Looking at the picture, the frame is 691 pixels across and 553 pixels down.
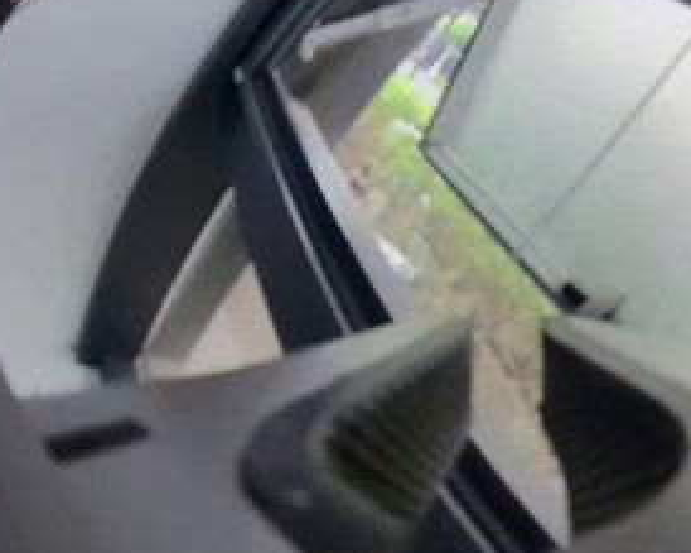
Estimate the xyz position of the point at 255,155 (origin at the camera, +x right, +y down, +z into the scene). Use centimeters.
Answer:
(-9.1, -11.1, 37.6)

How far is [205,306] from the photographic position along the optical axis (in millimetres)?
888

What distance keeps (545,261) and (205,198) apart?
51.1cm

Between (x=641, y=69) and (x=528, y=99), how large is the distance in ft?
0.583

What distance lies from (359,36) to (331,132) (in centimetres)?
21.3

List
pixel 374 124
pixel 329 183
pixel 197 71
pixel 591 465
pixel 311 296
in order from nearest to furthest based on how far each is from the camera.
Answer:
pixel 591 465 < pixel 311 296 < pixel 329 183 < pixel 197 71 < pixel 374 124

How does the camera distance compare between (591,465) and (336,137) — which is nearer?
(591,465)

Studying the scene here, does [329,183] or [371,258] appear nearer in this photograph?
[371,258]

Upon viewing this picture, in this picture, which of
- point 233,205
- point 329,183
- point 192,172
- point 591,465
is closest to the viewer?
point 591,465

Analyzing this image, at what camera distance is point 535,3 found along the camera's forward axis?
15.90 inches

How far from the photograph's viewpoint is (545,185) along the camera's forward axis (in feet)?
1.499

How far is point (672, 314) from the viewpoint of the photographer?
336 millimetres

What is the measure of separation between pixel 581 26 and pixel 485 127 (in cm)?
22.2

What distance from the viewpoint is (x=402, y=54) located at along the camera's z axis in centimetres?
56.3

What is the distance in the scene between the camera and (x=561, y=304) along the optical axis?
1.433 feet

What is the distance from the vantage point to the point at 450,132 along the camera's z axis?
599 mm

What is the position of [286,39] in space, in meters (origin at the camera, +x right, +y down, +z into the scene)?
(-0.088, -0.265, 0.407)

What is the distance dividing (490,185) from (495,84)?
6.46 inches

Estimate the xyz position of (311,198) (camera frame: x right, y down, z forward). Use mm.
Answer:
(-29, -62, 322)

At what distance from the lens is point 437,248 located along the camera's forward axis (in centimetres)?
206.8

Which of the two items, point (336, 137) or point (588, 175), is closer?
point (588, 175)

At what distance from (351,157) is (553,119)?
1.996 m

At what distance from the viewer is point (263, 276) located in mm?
348
